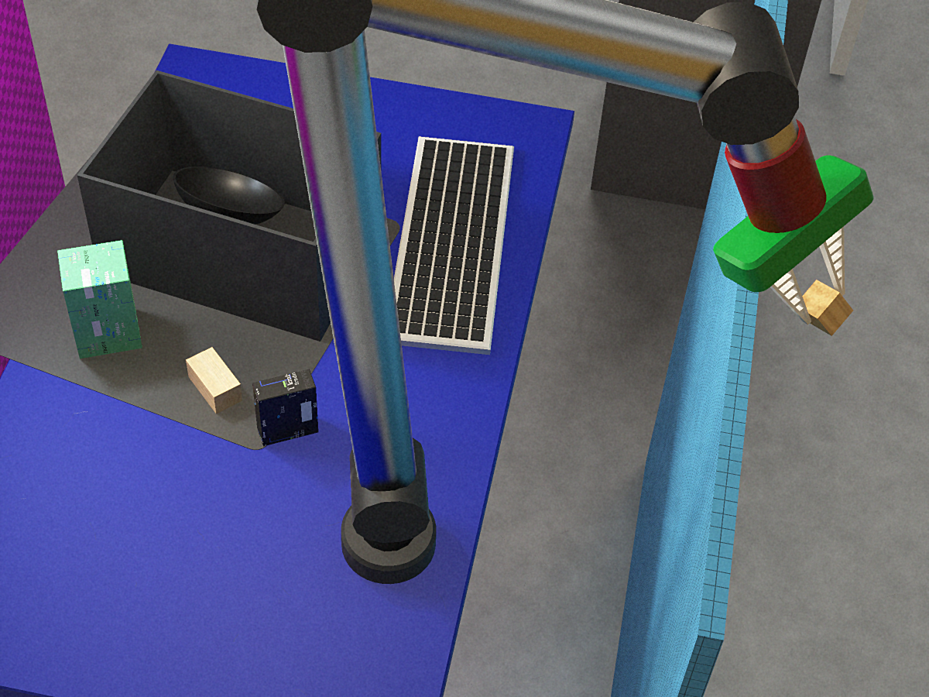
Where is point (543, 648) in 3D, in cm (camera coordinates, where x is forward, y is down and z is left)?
(247.9, 49.3, -12.9)

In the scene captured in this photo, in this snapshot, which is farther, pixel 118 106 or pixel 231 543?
pixel 118 106

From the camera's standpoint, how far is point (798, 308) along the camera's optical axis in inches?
54.24

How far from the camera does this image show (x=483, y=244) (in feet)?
6.299

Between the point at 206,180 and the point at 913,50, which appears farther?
the point at 913,50

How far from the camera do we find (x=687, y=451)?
5.464ft

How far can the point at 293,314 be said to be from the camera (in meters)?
1.807

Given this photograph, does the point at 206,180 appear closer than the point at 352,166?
No

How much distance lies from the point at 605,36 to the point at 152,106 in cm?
90.2

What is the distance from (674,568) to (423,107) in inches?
33.19

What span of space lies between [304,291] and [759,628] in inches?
45.18

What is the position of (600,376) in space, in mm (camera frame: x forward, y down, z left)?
(2843, 53, -256)

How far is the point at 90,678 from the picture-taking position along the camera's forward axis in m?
1.538

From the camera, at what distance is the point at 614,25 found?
3.721 feet

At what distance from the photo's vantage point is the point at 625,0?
109.05 inches

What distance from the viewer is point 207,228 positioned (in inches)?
68.56

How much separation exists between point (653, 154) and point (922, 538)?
36.52 inches
